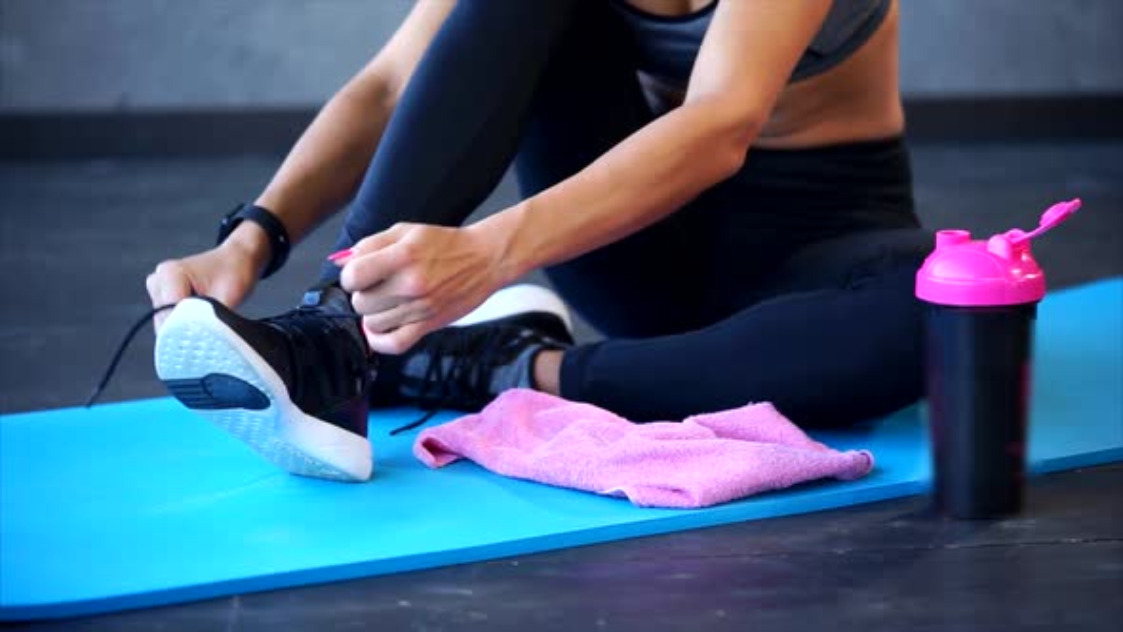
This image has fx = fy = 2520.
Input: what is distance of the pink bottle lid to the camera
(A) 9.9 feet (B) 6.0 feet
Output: B
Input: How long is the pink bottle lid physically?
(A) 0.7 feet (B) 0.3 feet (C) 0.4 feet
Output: C
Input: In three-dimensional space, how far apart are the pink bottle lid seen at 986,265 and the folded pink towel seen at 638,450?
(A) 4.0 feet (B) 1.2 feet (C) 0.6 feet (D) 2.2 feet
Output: B
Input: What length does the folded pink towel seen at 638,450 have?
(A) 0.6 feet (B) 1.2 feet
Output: B
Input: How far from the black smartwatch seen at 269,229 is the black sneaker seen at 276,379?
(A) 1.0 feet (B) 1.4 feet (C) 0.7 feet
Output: A
